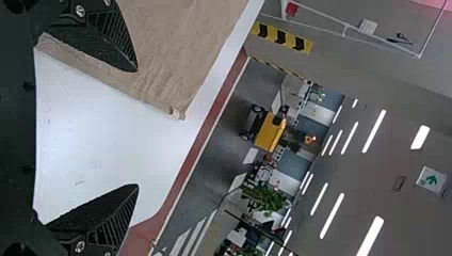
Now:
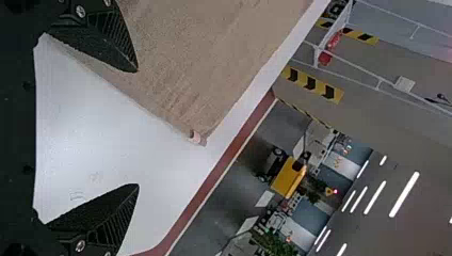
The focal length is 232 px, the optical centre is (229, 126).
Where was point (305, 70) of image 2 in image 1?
[274, 24]
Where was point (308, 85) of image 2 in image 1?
[279, 40]
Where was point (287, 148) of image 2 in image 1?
[265, 105]
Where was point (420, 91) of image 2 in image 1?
[381, 32]
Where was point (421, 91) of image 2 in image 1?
[382, 32]
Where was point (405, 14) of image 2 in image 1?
out of view
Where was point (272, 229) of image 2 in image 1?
[261, 182]
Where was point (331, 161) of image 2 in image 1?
[308, 111]
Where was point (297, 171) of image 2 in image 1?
[278, 125]
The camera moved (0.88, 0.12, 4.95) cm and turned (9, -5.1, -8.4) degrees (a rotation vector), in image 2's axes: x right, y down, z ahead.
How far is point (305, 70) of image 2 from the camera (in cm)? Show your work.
Same point in image 1: (274, 24)
Lens distortion: small
Without the rotation = (274, 24) rotated by (-9, 5.1, 8.4) degrees = (304, 72)
Parallax in y = 72 - 70 = 2 px, too small to triangulate
Depth by eye ~ 224.3 cm
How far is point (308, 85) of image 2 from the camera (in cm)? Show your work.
Same point in image 1: (279, 40)
Lens distortion: small
Without the rotation = (279, 40) rotated by (-9, 5.1, 8.4) degrees = (308, 87)
Parallax in y = 87 - 85 = 2 px, too small to triangulate
Depth by eye ~ 223.2 cm
